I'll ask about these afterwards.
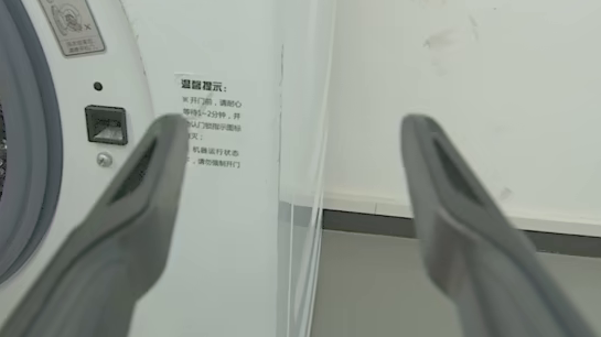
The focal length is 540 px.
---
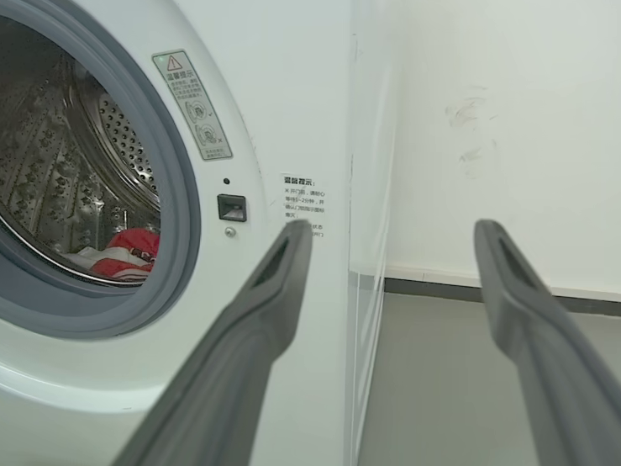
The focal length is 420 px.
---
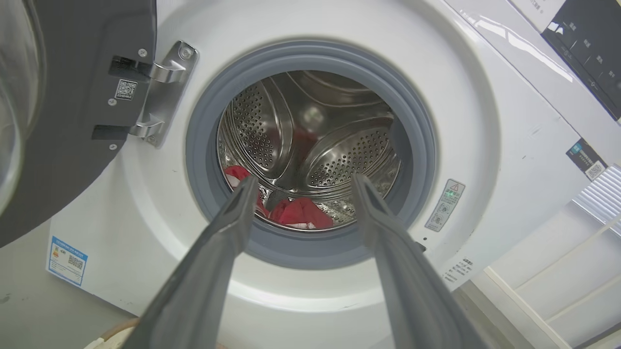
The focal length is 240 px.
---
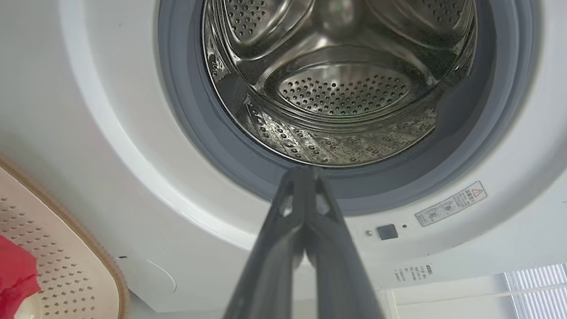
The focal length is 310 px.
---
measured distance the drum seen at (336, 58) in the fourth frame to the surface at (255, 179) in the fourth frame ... 0.40 m
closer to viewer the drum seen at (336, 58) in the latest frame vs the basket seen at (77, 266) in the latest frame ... the basket
